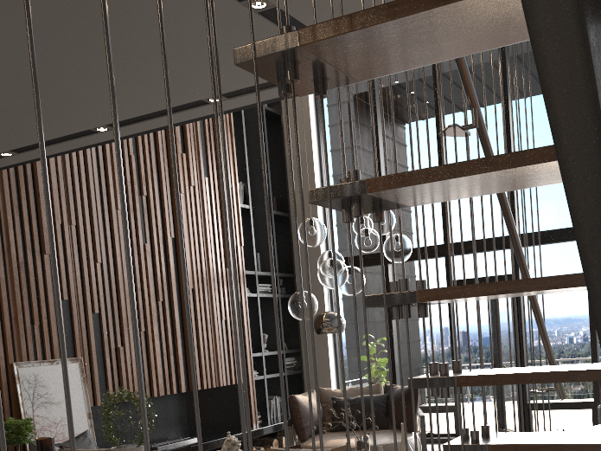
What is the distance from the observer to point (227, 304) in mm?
8743

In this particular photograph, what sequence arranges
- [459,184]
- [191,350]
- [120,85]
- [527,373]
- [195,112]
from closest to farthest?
[191,350]
[459,184]
[527,373]
[120,85]
[195,112]

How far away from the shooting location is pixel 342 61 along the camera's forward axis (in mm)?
1504

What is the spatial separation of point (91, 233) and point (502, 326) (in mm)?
5326

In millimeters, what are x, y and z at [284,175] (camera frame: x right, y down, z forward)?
(-216, -653, 10689)

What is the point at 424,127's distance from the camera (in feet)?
33.0

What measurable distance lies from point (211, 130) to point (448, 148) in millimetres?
2984

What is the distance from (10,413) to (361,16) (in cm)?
553

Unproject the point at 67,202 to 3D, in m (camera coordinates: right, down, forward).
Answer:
(-2.04, -0.18, 6.94)

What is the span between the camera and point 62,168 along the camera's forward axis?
275 inches

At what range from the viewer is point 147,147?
798 centimetres

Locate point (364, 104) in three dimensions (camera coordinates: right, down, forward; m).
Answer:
(0.85, -1.55, 10.52)

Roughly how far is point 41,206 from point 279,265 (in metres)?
4.43

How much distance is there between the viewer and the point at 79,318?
6806mm

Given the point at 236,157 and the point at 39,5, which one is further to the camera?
the point at 236,157

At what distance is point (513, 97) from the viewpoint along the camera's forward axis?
31.2 ft

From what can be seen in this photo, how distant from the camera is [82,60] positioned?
3.32 metres

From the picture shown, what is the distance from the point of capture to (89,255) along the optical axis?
702cm

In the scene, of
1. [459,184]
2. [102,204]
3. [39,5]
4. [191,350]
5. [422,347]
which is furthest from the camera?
[422,347]

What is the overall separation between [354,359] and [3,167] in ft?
20.6

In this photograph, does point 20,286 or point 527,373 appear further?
point 20,286

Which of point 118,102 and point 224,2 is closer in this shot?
point 224,2

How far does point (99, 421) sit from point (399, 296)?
5.64 metres
